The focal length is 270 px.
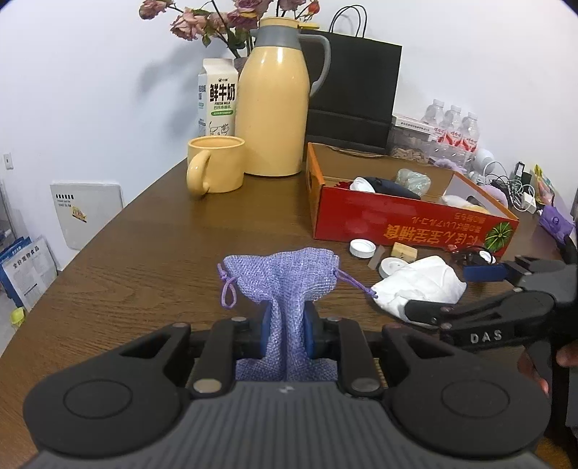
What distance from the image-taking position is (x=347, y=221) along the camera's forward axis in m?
0.306

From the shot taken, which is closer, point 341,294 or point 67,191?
point 341,294

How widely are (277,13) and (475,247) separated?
561 millimetres

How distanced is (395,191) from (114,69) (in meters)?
0.862

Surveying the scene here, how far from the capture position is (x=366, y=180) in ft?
1.357

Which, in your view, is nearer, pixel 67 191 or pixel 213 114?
pixel 213 114

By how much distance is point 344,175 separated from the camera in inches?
19.75

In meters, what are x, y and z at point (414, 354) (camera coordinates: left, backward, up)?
(-0.038, -0.070, -0.034)

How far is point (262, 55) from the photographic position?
389mm

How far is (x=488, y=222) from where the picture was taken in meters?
0.299

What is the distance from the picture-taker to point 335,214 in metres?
0.301

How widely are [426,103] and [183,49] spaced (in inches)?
27.37

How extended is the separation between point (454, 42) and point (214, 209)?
0.786m

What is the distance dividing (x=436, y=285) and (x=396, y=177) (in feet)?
1.056

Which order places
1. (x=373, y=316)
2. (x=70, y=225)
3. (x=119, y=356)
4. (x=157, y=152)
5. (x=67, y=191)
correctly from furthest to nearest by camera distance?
(x=70, y=225), (x=67, y=191), (x=157, y=152), (x=373, y=316), (x=119, y=356)

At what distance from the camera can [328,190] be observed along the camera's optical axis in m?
0.286

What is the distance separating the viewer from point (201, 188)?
0.365 metres

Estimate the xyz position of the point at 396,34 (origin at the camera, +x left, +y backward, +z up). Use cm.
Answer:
(-28.9, -51.7, 55.0)

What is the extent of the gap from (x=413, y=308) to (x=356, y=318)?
51 mm

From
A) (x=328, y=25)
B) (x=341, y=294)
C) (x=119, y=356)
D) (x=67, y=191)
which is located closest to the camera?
(x=119, y=356)

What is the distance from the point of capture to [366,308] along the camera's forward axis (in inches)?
9.25

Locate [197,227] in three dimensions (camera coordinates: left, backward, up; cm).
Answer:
(11.3, -32.7, 1.8)

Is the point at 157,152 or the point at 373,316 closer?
the point at 373,316
